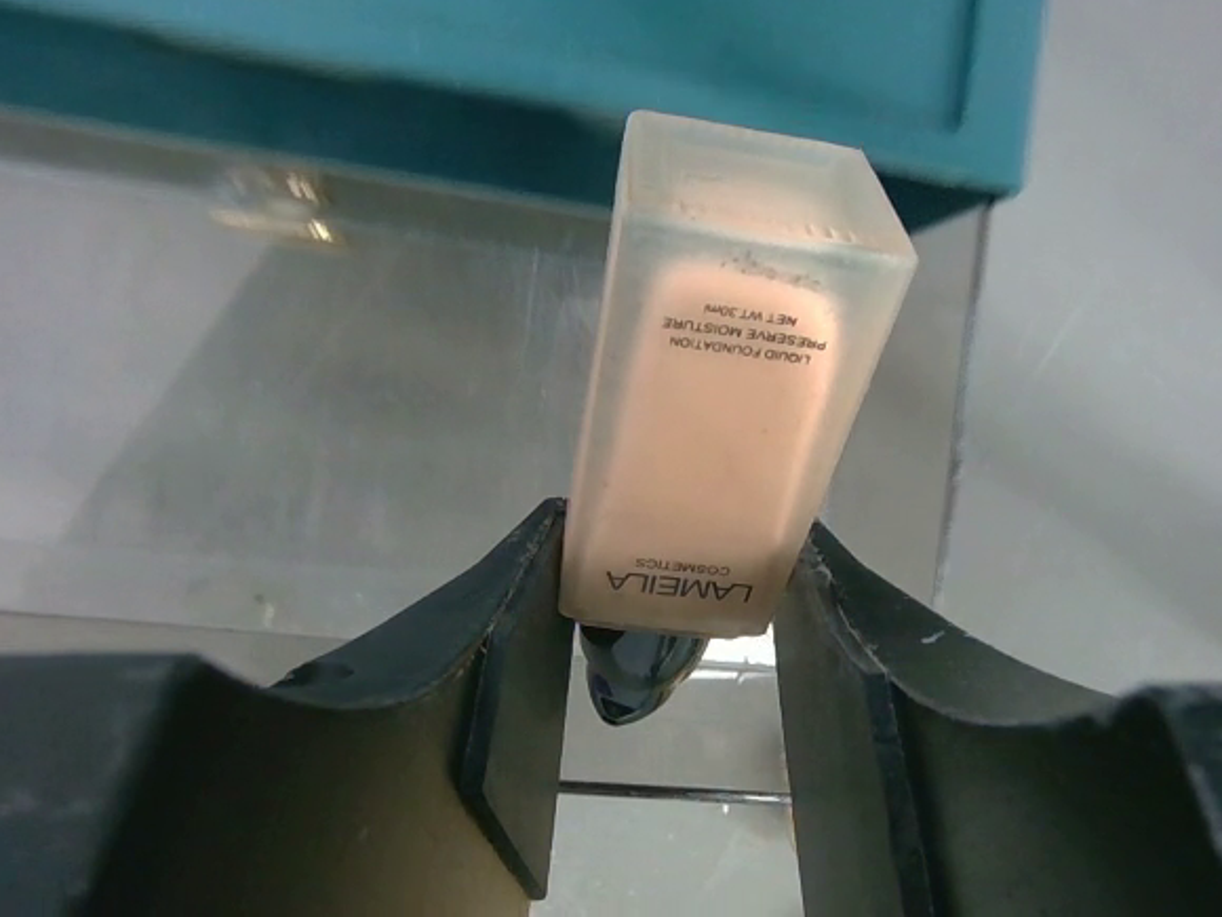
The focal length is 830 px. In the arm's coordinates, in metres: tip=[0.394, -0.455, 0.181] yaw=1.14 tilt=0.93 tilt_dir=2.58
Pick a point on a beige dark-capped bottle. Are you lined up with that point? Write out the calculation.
Beige dark-capped bottle: at (732, 382)
Going straight down, the gripper lands at: (673, 518)
Gap right in the picture ≈ 0.000 m
Gap up in the picture ≈ 0.020 m
Picture right, in the arm's axes = (cos(yaw), sin(yaw)) = (cos(1.14), sin(1.14)) = (0.418, 0.909)
Picture up, in the arm's axes = (-sin(yaw), cos(yaw)) = (-0.909, 0.418)
Move = gap right · picture right + gap up · picture up = 0.000 · (0.418, 0.909) + 0.020 · (-0.909, 0.418) = (-0.018, 0.008) m
Target = tip + move = (0.394, -0.455) + (-0.018, 0.008) = (0.376, -0.447) m
Distance to move = √((-0.018)² + 0.008²) = 0.01970 m
Lined up (within 0.02 m)? 0.01970 < 0.02, so yes
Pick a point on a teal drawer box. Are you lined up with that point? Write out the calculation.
Teal drawer box: at (513, 11)
Going straight down, the gripper lands at: (673, 518)
Gap right in the picture ≈ -0.028 m
Gap up in the picture ≈ 0.088 m
Picture right, in the arm's axes = (cos(yaw), sin(yaw)) = (cos(1.14), sin(1.14)) = (0.418, 0.909)
Picture up, in the arm's axes = (-sin(yaw), cos(yaw)) = (-0.909, 0.418)
Move = gap right · picture right + gap up · picture up = -0.028 · (0.418, 0.909) + 0.088 · (-0.909, 0.418) = (-0.092, 0.011) m
Target = tip + move = (0.394, -0.455) + (-0.092, 0.011) = (0.302, -0.444) m
Distance to move = √((-0.092)² + 0.011²) = 0.093 m
Lined up (within 0.02 m)? 0.093 ≥ 0.02, so no
